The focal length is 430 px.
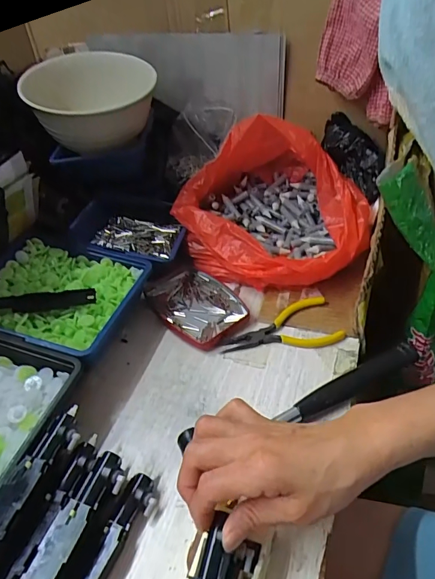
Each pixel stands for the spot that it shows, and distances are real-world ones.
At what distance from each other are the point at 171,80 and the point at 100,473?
0.530 metres

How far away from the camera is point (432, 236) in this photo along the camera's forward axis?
0.415 m

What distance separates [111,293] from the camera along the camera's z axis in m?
0.460

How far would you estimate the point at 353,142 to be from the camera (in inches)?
21.96

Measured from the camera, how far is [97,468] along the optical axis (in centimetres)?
32.0

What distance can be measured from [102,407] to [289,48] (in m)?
0.481

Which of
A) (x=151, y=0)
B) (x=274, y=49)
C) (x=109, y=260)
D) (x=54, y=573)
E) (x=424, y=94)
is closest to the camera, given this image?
(x=54, y=573)

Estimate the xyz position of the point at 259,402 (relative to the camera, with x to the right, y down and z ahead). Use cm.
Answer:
(3.8, 10.4, 39.2)

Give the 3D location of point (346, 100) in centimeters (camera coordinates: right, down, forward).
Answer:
(16.5, -24.3, 54.8)

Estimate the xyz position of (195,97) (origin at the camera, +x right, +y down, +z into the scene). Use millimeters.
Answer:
(-33, -282, 628)

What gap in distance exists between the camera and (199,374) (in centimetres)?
42.5

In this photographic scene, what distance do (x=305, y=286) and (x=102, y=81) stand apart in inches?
15.38

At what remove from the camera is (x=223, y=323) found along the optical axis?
18.50 inches

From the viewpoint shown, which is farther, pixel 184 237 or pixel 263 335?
pixel 184 237

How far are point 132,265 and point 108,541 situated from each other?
0.893 feet

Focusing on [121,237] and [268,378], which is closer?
[268,378]

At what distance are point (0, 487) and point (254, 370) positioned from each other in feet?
0.760

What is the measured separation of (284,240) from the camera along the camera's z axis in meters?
0.557

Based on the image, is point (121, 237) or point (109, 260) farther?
point (121, 237)

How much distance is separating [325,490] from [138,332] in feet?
0.906

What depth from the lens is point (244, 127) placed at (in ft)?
1.752

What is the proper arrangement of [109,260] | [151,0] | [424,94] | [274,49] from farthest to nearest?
1. [151,0]
2. [274,49]
3. [109,260]
4. [424,94]

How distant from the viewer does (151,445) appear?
1.216ft
